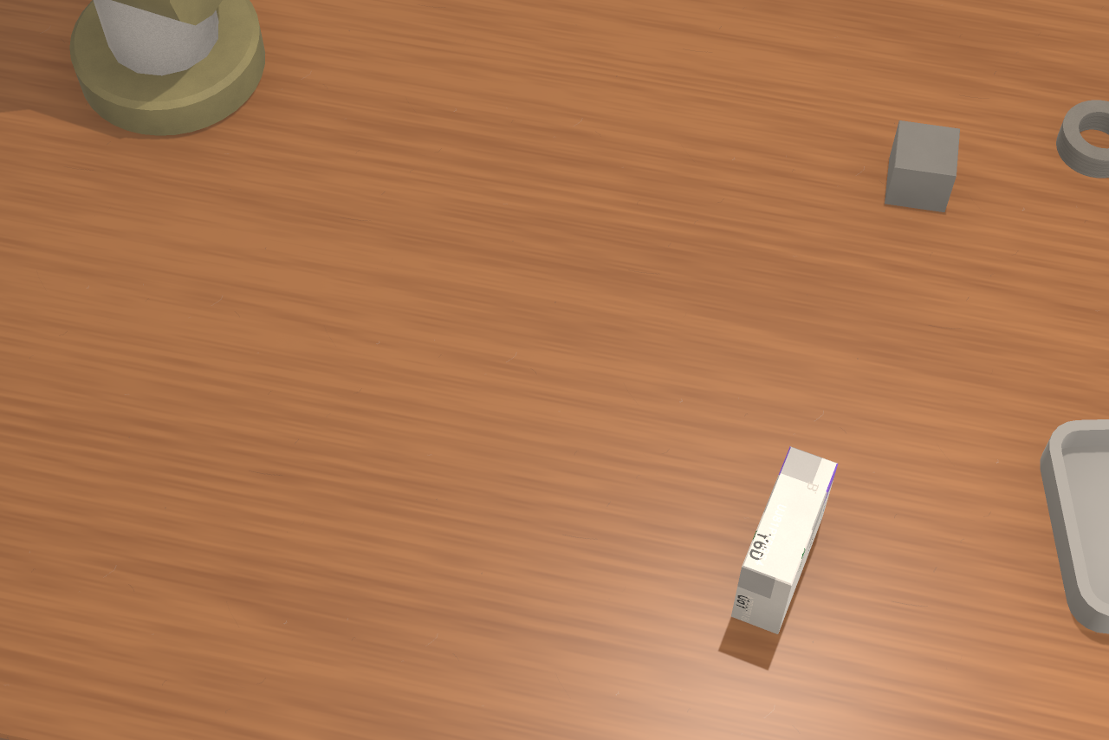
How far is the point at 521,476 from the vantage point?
1.042 m

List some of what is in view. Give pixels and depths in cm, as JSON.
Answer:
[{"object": "box", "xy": [783, 540], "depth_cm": 94.1}]

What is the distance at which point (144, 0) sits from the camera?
3.530 feet

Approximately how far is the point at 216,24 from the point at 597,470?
0.420 metres

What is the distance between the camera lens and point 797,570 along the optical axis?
3.064 ft

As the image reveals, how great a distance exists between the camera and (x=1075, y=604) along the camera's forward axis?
0.984 m

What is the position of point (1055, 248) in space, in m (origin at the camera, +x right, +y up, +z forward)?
(0.333, 0.081, 1.130)

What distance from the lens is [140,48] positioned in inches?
45.00

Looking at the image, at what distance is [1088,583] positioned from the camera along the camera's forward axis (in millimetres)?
977

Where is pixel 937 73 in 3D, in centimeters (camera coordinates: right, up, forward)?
(27.3, 21.1, 120.9)

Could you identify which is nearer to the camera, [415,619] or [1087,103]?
[415,619]

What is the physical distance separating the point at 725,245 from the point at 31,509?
47.3 cm

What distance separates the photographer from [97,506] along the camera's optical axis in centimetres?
103.2

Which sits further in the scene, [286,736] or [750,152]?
[750,152]

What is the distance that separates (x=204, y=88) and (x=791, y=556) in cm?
52.2

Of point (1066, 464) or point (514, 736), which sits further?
point (1066, 464)

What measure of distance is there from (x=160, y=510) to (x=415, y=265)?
9.16 inches

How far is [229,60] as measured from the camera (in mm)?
1172
